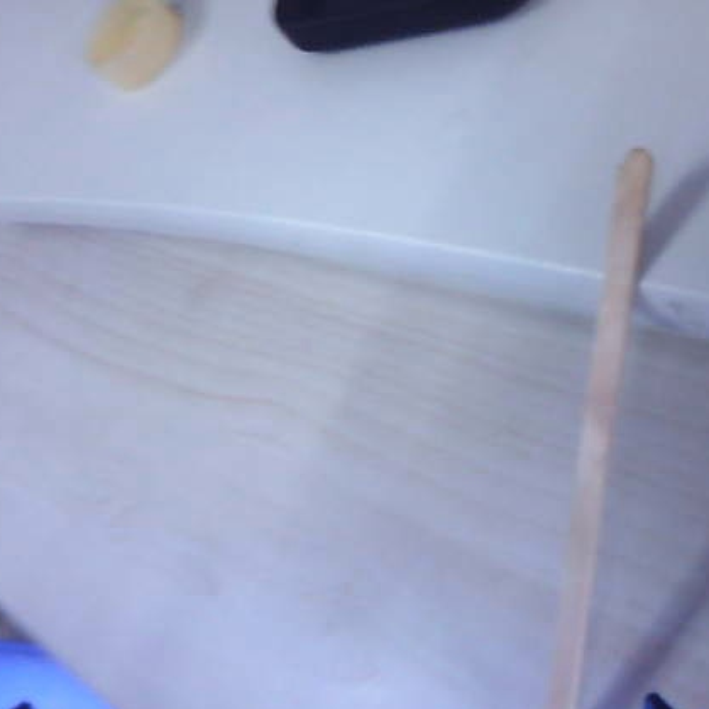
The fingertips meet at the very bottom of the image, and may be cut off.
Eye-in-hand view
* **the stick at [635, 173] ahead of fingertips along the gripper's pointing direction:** 8.5 cm.
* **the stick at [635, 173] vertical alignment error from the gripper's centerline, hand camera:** 4.3 cm up.
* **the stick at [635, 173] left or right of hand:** Right.
